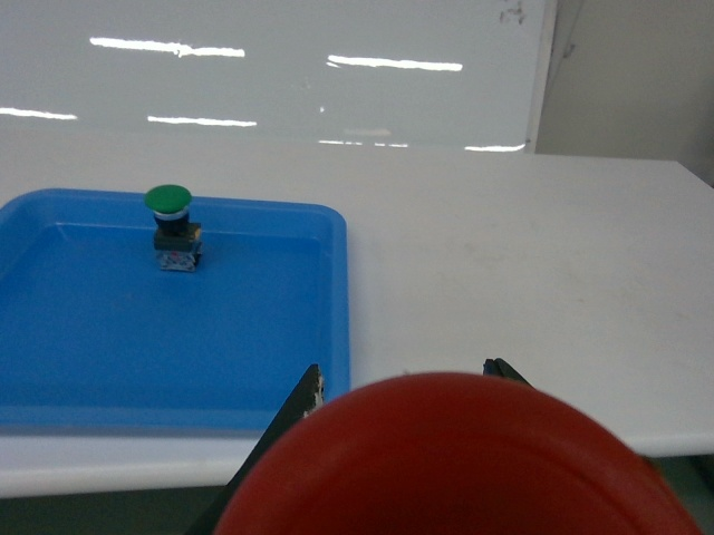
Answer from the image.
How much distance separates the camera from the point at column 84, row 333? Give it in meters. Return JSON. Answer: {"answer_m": 0.359}
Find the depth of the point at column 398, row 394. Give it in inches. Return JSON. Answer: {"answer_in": 2.9}
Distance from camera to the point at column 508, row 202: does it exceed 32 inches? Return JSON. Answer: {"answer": false}
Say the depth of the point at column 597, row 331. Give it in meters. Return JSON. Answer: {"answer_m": 0.435}
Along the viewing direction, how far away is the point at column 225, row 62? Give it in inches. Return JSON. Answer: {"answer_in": 24.6}
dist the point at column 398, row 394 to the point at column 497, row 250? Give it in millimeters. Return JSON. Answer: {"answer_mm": 465}
